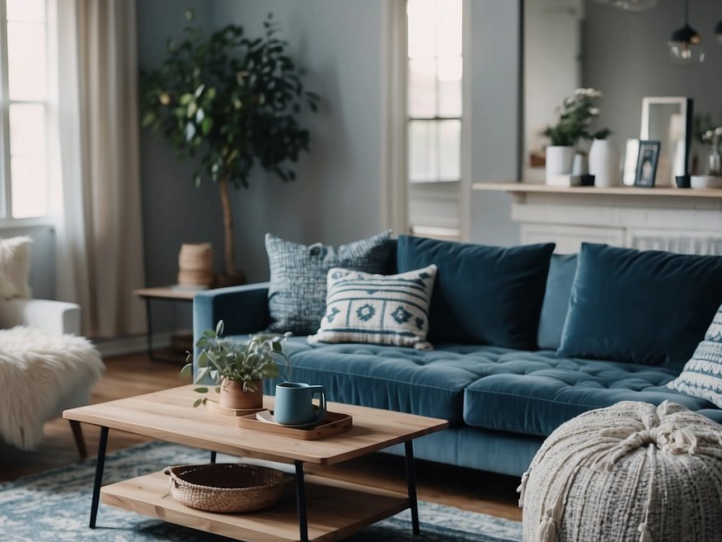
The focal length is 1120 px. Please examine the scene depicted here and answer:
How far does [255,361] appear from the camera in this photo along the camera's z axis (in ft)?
11.7

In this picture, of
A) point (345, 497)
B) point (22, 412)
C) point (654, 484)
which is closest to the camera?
point (654, 484)

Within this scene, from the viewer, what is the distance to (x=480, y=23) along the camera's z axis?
20.2ft

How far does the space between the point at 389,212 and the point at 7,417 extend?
9.86 ft

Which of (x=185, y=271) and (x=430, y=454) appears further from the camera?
(x=185, y=271)

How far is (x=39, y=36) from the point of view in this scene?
636 centimetres

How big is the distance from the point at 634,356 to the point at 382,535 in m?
1.22

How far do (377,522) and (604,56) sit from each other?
3082 mm

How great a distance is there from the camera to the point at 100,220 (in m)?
6.54

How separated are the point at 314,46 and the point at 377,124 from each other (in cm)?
66

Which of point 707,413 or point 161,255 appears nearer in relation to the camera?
point 707,413

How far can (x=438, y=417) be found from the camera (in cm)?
400

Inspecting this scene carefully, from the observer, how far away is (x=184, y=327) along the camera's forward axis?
23.9ft

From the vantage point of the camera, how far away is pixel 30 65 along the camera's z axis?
632cm

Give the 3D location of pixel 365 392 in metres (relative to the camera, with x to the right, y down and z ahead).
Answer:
(0.02, 0.45, 4.20)

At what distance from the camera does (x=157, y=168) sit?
6981 millimetres

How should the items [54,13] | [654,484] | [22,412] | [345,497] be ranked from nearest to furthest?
[654,484] < [345,497] < [22,412] < [54,13]

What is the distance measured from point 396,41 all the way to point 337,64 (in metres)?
0.42

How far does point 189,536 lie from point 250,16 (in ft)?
14.0

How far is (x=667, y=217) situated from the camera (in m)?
5.53

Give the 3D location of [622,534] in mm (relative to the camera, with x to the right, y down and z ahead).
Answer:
(702, 706, 3017)

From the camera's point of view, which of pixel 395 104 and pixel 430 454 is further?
pixel 395 104

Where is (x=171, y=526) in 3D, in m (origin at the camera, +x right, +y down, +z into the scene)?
(-0.63, 0.85, 3.73)
